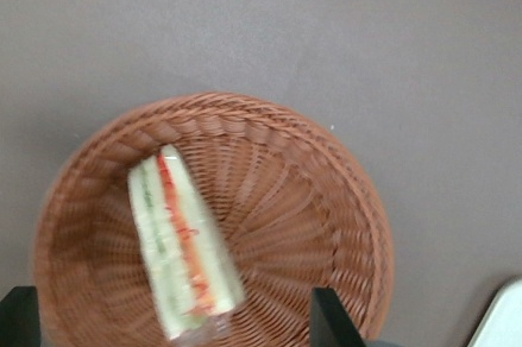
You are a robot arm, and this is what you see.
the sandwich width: 0.06 m
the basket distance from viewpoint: 0.41 m
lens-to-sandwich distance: 0.33 m
